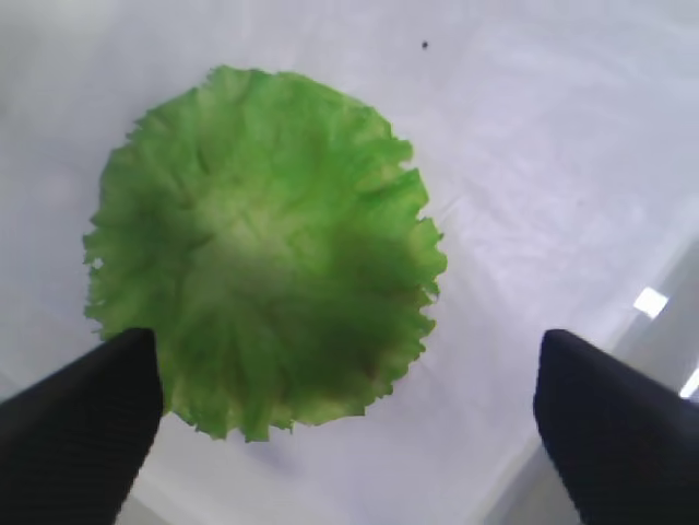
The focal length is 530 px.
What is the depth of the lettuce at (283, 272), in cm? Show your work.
True span: about 12.6 cm
Endpoints: (146, 112), (387, 394)
Span in the image = sqrt((387 - 146)^2 + (394 - 112)^2) = 371 px
Depth = focal length * true span / span in the image = 530 * 12.6 / 371 = 18.0 cm
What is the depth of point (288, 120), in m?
0.166
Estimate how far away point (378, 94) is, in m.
0.184
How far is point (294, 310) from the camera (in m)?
0.168
